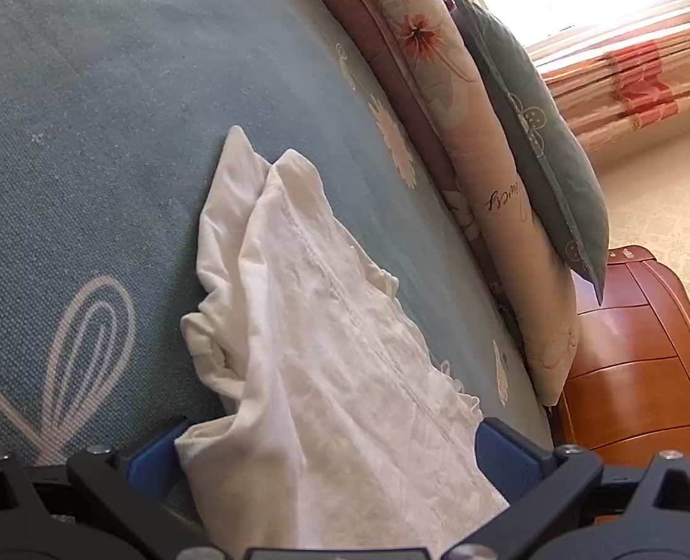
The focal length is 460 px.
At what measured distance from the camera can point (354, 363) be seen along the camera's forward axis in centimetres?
27.0

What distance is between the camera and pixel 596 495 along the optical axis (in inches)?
3.16

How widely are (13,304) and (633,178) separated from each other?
2.64 metres

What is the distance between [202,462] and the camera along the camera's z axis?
4.82 inches

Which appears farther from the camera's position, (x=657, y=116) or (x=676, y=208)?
(x=657, y=116)

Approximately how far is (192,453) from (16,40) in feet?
0.56

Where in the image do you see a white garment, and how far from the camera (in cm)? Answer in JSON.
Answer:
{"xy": [317, 342], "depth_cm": 24.4}

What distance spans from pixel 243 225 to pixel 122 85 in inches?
3.58

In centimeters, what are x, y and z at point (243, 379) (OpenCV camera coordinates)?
(-3.6, 3.5, 15.8)

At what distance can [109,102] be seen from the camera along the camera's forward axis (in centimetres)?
17.2

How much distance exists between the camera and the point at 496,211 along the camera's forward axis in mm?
837

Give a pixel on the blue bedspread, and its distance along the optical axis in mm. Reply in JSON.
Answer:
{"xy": [0, 112], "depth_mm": 120}

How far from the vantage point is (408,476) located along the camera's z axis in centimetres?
27.4

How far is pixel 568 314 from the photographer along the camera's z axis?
1.02m

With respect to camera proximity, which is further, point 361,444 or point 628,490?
point 361,444

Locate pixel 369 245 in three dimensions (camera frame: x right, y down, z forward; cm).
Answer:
(2.1, -2.9, 39.1)

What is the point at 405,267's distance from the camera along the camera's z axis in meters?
0.46

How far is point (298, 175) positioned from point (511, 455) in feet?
0.72

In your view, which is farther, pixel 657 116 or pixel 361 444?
pixel 657 116
